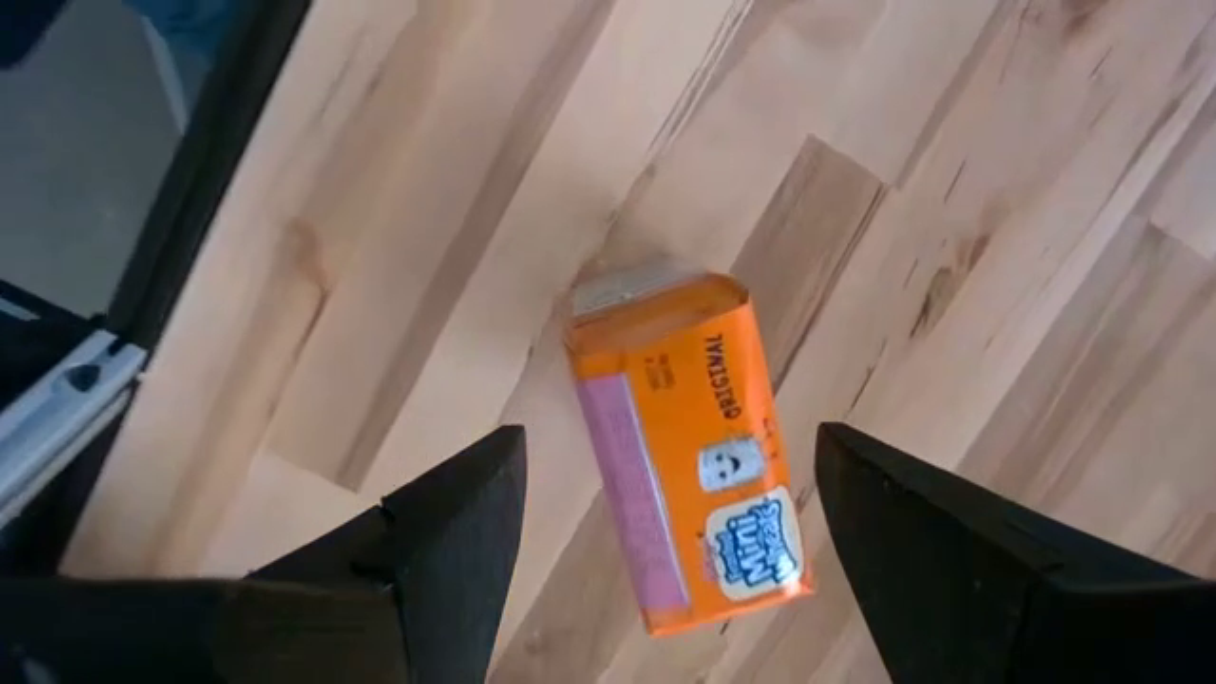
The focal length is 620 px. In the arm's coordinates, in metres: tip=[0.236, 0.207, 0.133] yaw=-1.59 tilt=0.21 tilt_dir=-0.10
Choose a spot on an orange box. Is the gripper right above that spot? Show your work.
Orange box: at (665, 350)
Going straight down, the gripper lands at: (670, 422)
Gap right in the picture ≈ -0.001 m
Gap up in the picture ≈ 0.015 m
Picture right, in the arm's axes = (cos(yaw), sin(yaw)) = (cos(-1.59), sin(-1.59)) = (-0.019, -1.000)
Picture up, in the arm's axes = (-sin(yaw), cos(yaw)) = (1.000, -0.019)
Move = gap right * picture right + gap up * picture up = -0.001 * (-0.019, -1.000) + 0.015 * (1.000, -0.019) = (0.015, 0.001) m
New position = tip + move = (0.236, 0.207) + (0.015, 0.001) = (0.251, 0.208) m
Length of the move = sqrt(0.015^2 + 0.001^2) = 0.015 m
Lined up (within 0.02 m)? 0.015 < 0.02, so yes
